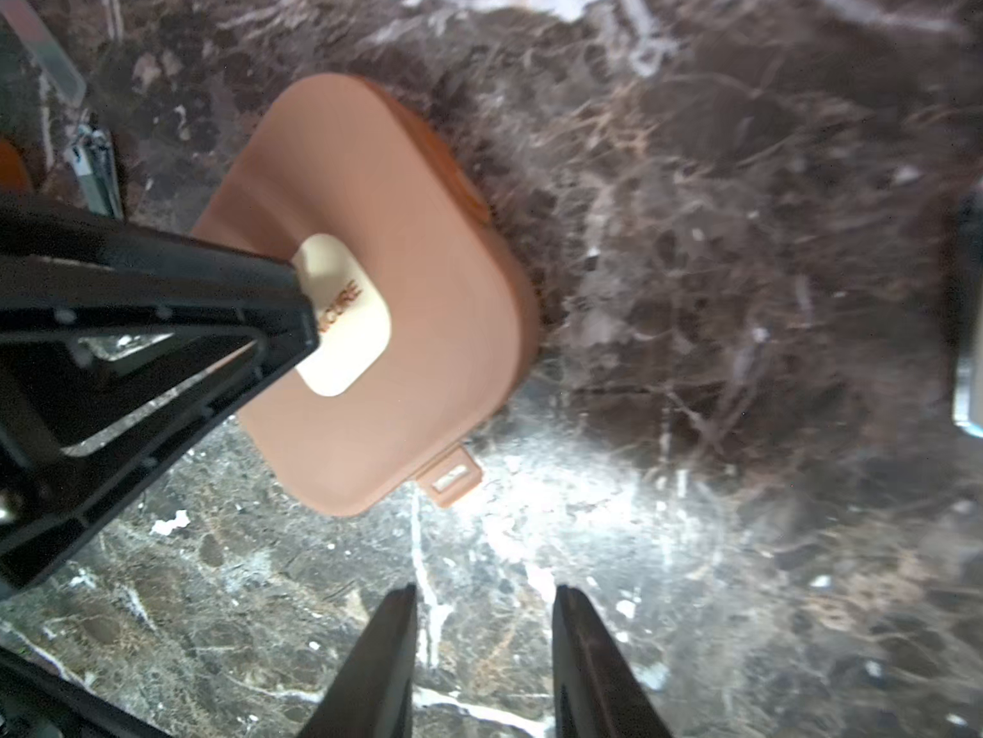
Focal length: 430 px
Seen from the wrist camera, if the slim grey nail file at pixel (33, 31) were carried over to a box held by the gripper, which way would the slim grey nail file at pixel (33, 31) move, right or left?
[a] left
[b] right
b
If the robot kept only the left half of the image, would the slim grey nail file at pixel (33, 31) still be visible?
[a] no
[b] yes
b
